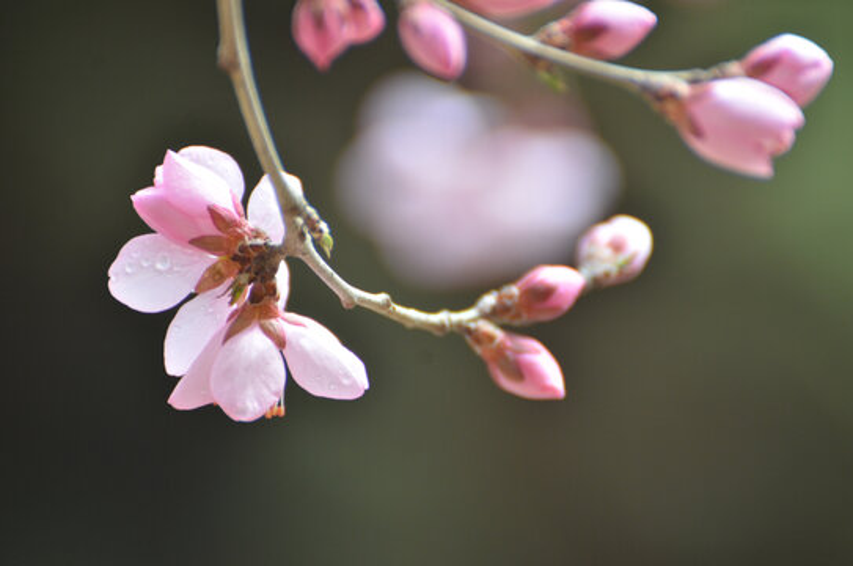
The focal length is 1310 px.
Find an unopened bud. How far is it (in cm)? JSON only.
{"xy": [517, 363], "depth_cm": 16.9}
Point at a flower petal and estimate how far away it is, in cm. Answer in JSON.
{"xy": [154, 272], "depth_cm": 15.5}
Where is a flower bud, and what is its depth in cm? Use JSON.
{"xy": [737, 123], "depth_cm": 15.7}
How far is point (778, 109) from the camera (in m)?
0.155
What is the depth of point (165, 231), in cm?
15.3
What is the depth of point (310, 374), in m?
0.154
